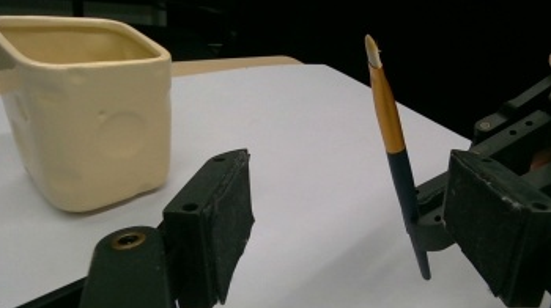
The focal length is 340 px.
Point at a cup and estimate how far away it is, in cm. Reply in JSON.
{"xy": [82, 69], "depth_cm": 18.2}
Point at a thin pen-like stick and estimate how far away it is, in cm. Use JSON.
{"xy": [384, 99], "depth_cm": 11.0}
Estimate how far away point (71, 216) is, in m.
0.23
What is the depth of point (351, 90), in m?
0.59
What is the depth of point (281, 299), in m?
0.23
